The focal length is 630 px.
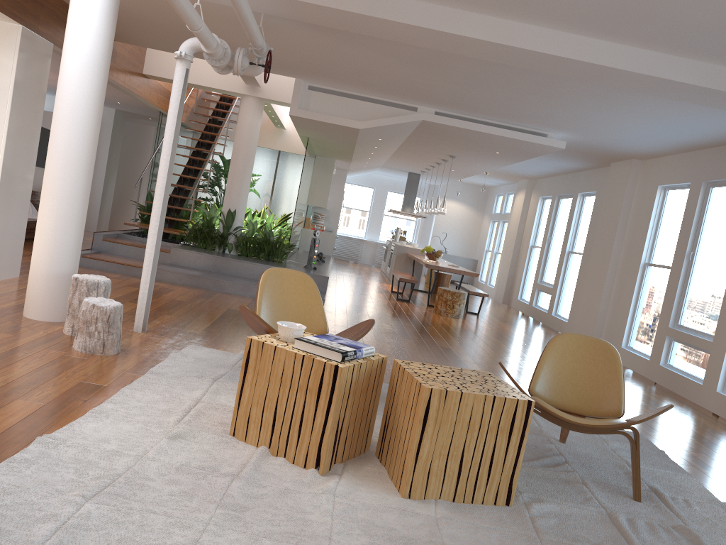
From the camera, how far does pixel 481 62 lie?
5.40 meters

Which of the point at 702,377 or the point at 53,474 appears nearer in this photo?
the point at 53,474

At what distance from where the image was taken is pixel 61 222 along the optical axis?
4.62 m

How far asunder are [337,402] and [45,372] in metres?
1.82

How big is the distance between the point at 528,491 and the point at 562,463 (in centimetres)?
63

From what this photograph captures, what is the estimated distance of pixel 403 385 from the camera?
3025 millimetres

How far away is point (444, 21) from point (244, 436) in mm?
3198

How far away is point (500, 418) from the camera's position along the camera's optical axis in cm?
287

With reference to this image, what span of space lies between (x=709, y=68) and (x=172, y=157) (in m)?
4.08

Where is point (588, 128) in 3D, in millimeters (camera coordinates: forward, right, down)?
(7228, 2596, -1650)

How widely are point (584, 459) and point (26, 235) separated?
810cm

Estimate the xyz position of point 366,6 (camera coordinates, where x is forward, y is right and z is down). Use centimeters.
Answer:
(449, 3, -190)

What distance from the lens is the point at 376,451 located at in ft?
10.7

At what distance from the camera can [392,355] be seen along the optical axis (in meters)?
5.90

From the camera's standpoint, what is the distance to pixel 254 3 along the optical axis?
4728 millimetres

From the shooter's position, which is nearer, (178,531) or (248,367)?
(178,531)

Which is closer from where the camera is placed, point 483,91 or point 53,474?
point 53,474

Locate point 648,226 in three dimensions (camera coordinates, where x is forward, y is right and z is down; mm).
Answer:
(8071, 3663, -587)

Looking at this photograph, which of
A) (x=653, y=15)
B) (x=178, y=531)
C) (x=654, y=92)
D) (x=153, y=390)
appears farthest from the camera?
(x=654, y=92)

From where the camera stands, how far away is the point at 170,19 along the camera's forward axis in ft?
19.6

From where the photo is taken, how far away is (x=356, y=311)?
823cm

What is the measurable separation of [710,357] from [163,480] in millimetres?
5732

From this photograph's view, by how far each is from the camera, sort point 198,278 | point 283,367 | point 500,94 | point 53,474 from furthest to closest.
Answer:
point 198,278 > point 500,94 > point 283,367 > point 53,474
